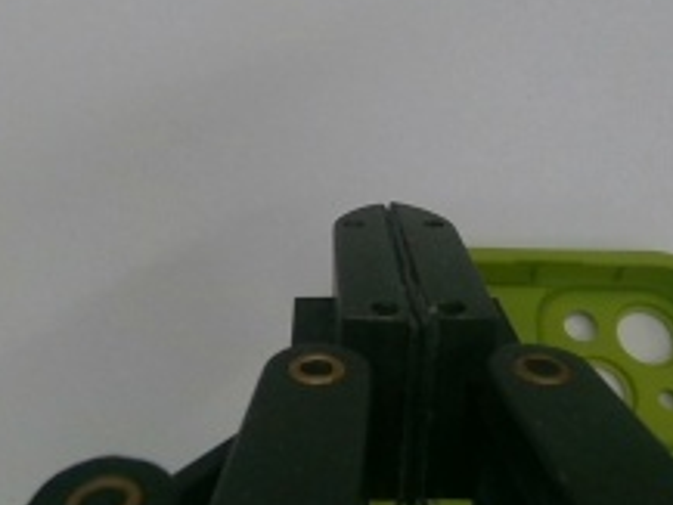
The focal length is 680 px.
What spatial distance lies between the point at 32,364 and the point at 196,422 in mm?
39

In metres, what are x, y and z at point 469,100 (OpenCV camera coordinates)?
(0.036, -0.041, 0.179)

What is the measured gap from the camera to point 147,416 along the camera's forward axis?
140 millimetres

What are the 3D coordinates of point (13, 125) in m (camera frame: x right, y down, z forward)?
(-0.085, -0.034, 0.174)

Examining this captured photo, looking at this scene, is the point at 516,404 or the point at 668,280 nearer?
the point at 516,404

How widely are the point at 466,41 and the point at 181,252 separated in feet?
0.327

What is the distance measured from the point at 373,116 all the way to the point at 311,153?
2.0 cm

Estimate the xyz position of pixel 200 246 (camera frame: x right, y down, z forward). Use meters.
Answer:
(-0.032, -0.002, 0.158)

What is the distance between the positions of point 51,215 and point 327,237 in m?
0.067

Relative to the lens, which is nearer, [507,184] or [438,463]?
[438,463]

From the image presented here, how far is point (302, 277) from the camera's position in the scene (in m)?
0.155

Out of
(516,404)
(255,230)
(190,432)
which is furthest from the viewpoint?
(255,230)

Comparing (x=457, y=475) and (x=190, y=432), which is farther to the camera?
(x=190, y=432)

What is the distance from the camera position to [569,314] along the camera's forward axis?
0.150 meters

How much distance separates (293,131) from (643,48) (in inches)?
4.03

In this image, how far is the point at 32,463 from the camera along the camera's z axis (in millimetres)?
135

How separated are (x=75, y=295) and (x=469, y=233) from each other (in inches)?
3.63

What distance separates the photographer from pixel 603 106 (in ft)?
0.588

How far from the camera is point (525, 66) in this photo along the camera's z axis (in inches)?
7.30

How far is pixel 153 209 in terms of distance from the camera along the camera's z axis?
6.40 inches

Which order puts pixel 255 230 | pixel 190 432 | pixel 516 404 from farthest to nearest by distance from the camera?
pixel 255 230 → pixel 190 432 → pixel 516 404

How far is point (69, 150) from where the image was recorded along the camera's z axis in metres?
0.170

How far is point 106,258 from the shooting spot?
0.156m
